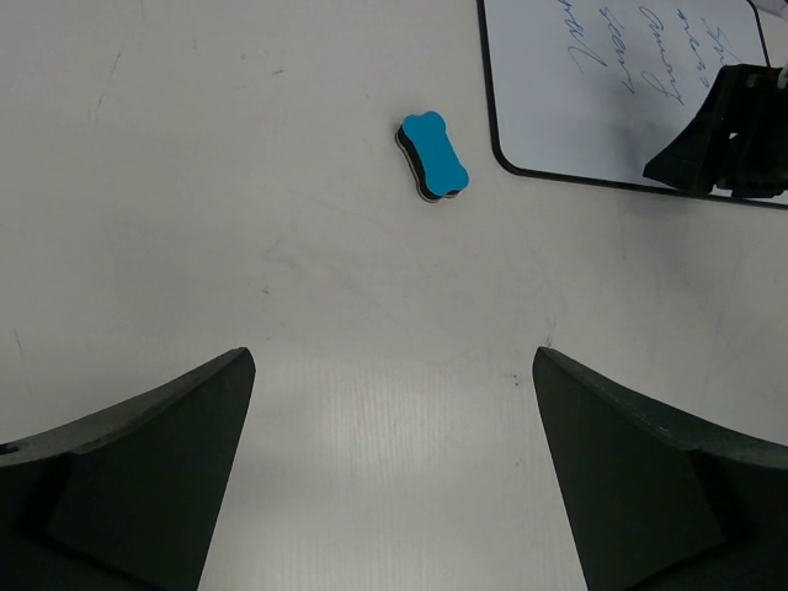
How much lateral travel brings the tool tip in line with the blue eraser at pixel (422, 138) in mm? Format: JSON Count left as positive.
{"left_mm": -23}

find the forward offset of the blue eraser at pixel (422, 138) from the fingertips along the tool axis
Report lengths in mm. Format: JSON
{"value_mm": 278}

